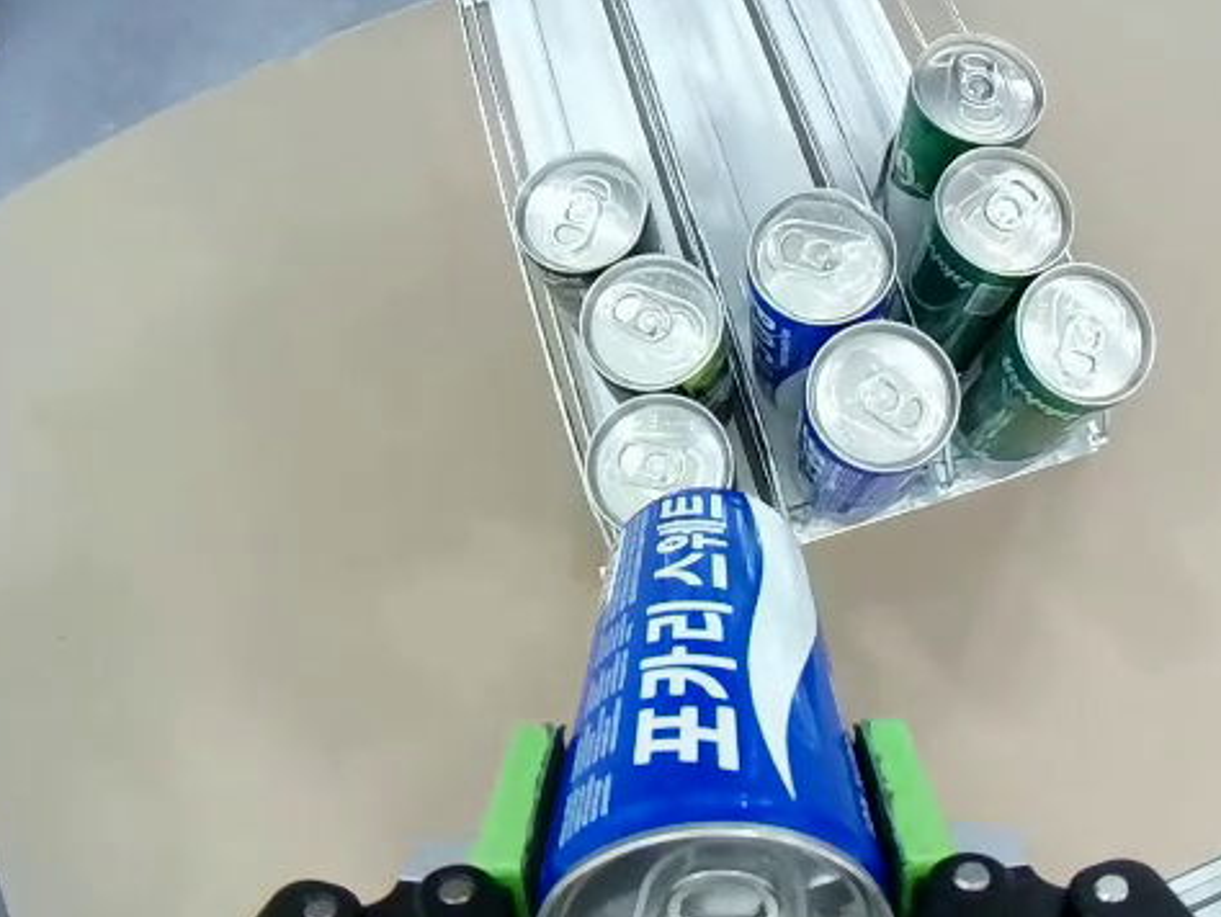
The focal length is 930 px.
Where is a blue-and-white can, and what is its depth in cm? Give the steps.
Pixel: (823, 253)
Edges: (753, 236), (845, 325)
Apparent span = √((845 − 753)² + (325 − 236)²) = 128 px
Actual span ≈ 4.5 cm
Depth = focal length × actual span ÷ apparent span = 930 × 4.5 ÷ 128 = 32.7 cm
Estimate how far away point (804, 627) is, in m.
0.161
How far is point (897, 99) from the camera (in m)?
0.468
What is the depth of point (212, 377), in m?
0.468
